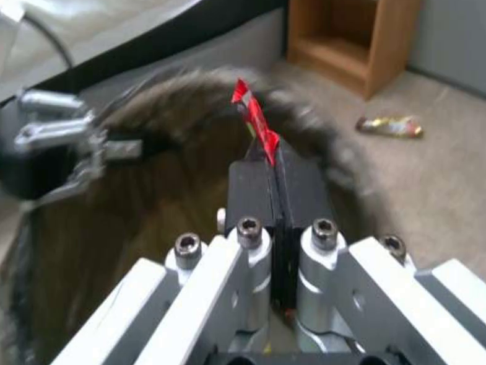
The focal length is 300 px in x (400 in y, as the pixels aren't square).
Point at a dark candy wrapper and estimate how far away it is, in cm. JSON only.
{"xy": [395, 127], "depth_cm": 96.3}
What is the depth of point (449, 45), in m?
1.117
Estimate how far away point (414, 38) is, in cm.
120.6
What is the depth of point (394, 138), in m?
0.962
